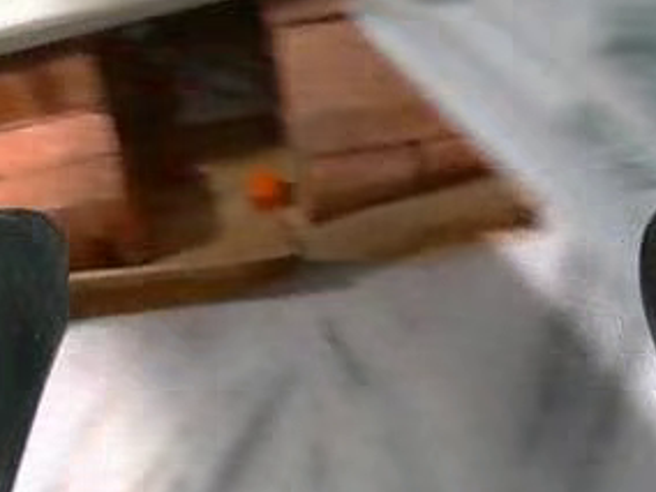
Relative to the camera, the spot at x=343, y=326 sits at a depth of 0.847 m.
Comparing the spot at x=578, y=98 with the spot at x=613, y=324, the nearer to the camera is the spot at x=578, y=98.
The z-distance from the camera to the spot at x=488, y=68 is 0.558 m.
